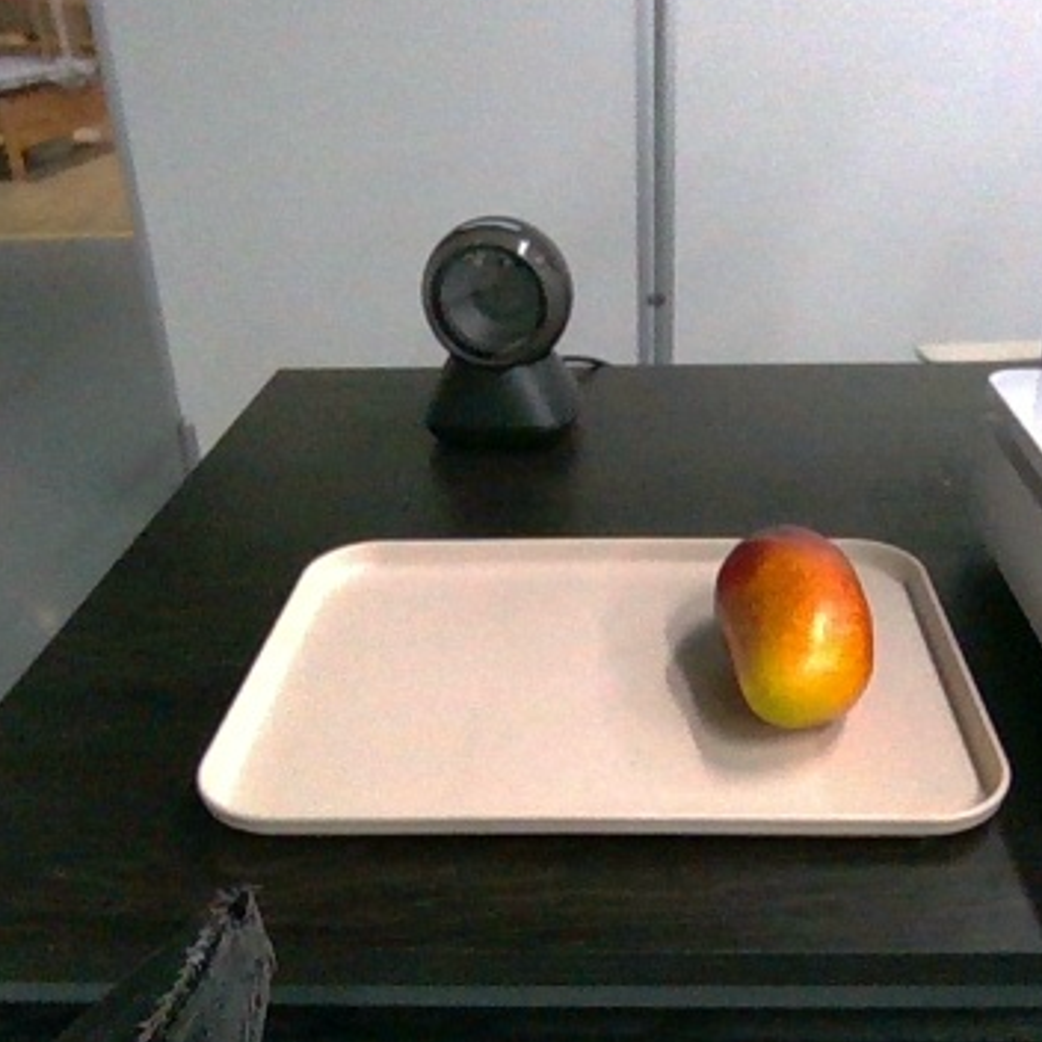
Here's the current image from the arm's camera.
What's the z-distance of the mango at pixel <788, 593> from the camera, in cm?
46.7 centimetres.

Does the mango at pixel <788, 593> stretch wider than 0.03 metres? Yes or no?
Yes.

